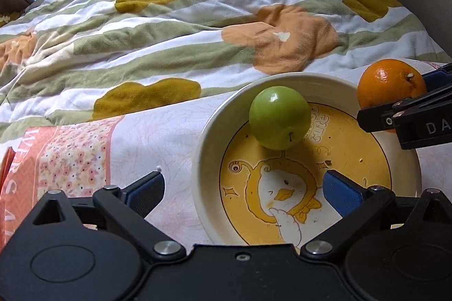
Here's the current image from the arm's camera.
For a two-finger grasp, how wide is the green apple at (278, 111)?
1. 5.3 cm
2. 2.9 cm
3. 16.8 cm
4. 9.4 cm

1

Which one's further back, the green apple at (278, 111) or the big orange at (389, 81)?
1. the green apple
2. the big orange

1

